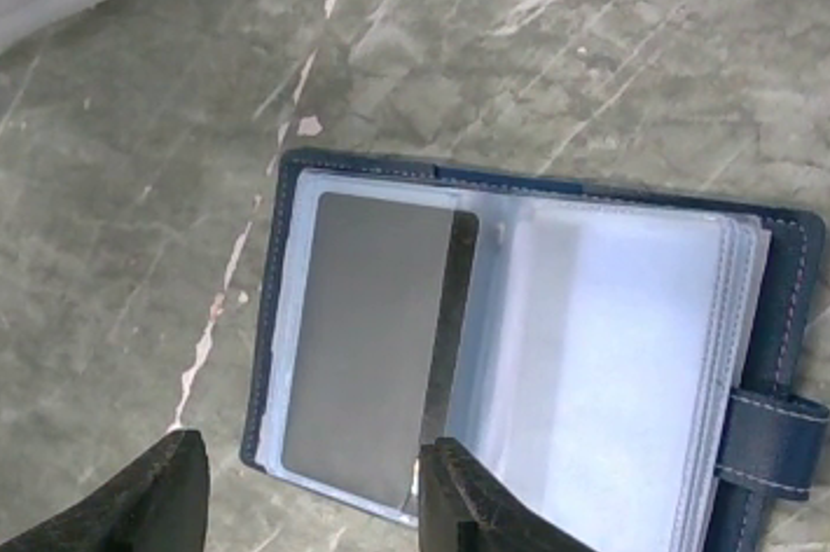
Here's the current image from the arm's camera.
- What's the distance from my viewpoint to the dark card? [cm]
- Around 26.3 centimetres
- Please, the length of the dark card? [cm]
- Around 8.4 centimetres
